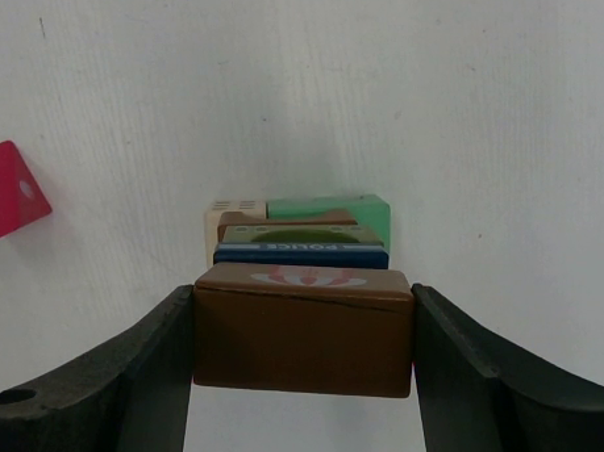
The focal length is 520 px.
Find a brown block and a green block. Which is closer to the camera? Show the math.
Brown block: at (283, 329), depth ≈ 13.2 cm
Green block: at (369, 208), depth ≈ 25.1 cm
Compare the depths: 13.2 < 25.1
Answer: brown block
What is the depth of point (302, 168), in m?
0.27
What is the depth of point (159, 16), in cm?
24.9
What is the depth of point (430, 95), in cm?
26.8
